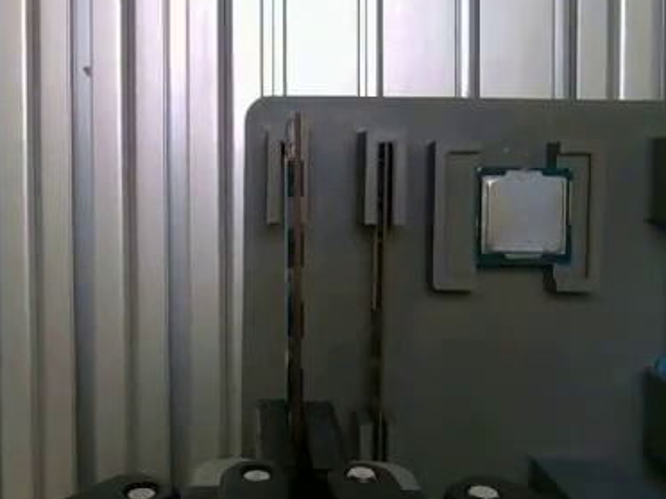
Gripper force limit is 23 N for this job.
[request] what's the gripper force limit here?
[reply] 23 N
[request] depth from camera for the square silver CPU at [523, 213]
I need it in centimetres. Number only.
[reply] 27.7
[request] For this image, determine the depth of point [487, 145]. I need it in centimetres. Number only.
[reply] 28.4
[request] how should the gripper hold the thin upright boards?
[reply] gently, without bending them
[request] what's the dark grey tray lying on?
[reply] The tray is on a ribbed, light metallic-looking surface.
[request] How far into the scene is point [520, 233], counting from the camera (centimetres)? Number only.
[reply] 27.8
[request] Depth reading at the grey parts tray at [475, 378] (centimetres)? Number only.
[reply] 29.4
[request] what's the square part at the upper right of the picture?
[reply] a CPU
